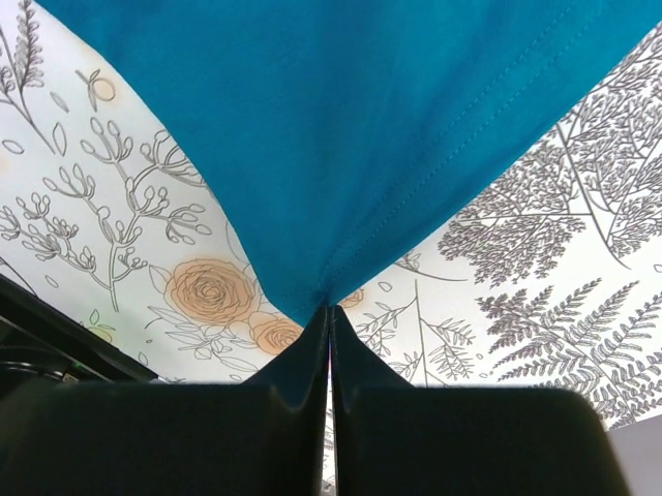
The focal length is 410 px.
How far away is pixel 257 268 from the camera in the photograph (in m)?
0.17

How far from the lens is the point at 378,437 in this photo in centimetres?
3.1

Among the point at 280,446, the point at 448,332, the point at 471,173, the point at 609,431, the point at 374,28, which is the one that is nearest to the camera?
the point at 280,446

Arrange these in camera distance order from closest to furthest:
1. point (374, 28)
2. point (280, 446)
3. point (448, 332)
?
point (280, 446), point (374, 28), point (448, 332)

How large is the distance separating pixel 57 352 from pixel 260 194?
132mm

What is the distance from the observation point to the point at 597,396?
0.763 ft

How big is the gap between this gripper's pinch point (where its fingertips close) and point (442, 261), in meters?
0.06

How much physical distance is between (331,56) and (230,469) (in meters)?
0.12

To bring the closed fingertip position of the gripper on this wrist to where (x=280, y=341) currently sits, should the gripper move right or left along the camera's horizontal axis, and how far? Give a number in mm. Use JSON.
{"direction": "left", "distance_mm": 23}

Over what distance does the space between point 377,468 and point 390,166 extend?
124 millimetres

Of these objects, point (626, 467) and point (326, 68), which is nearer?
point (326, 68)

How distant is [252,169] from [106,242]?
7.0 centimetres

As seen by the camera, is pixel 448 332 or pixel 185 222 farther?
pixel 448 332

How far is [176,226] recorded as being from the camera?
0.16 m

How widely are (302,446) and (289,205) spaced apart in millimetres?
108

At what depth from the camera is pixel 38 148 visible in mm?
138

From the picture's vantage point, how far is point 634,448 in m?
0.25

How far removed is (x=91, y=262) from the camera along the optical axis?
168mm

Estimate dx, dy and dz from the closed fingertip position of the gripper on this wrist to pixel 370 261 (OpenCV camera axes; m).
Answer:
(0.017, -0.015, 0.015)

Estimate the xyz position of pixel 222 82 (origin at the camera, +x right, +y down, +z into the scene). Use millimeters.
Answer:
(-34, -54, 127)

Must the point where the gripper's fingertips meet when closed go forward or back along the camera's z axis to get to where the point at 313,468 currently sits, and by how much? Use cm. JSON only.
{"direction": "back", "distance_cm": 8.2}

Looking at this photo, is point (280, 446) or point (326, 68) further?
point (326, 68)

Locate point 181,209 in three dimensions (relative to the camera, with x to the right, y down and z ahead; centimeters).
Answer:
(-5.7, -1.6, 15.4)

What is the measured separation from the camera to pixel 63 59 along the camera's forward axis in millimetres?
122

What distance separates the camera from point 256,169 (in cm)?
14.5

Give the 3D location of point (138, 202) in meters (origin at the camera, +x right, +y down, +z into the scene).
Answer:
(-0.073, -0.019, 0.152)

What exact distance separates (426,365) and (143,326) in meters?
0.14
